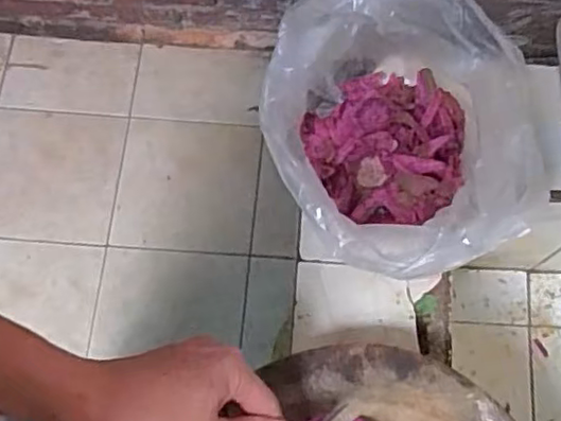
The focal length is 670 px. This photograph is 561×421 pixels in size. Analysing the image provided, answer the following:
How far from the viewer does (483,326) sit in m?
0.838

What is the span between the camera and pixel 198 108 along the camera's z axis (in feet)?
4.894

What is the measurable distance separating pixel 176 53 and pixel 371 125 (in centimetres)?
104.2

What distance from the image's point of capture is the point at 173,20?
4.763 feet

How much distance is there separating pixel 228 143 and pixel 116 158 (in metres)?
0.242

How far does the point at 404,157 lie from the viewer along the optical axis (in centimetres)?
56.5

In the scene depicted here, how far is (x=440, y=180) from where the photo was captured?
56.4cm

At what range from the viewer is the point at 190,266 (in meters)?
1.390

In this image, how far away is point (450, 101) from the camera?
0.615 metres

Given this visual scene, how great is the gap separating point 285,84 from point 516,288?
1.583ft

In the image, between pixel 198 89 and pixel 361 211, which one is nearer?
pixel 361 211

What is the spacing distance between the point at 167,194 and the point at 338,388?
99.2 cm

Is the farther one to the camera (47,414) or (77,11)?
(77,11)

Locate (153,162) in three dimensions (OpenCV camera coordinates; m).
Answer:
(-0.272, -0.103, 1.454)

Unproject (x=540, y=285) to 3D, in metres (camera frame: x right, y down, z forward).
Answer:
(0.335, 0.097, 0.852)

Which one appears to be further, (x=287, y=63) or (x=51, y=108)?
(x=51, y=108)

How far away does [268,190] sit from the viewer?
1.411 m

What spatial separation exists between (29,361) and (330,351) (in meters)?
0.224

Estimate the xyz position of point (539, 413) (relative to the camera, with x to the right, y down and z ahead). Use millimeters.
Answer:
(316, 247, 810)

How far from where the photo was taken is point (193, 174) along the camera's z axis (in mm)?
1448

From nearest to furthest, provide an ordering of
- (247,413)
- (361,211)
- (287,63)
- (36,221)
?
(247,413) → (287,63) → (361,211) → (36,221)

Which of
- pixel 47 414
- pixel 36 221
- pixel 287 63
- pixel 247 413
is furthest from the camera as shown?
pixel 36 221

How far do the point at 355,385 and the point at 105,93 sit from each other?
116.0cm
